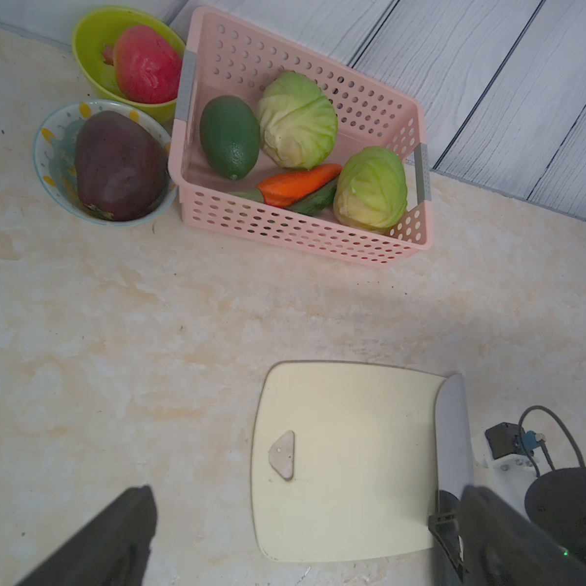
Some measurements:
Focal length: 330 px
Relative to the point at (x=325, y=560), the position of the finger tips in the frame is higher.
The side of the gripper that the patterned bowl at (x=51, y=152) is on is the left.
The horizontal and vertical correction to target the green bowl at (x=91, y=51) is 0.209m left and 0.152m up.
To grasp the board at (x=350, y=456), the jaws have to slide right.
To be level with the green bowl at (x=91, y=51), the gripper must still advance 0.353m.
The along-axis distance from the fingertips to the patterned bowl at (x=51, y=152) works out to 0.257m.
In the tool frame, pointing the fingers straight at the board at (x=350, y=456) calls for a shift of 0.066m right and 0.226m down.
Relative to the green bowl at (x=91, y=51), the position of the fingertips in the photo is lower.
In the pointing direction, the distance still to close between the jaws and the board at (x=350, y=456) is 0.195m.
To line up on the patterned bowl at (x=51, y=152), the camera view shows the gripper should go up.
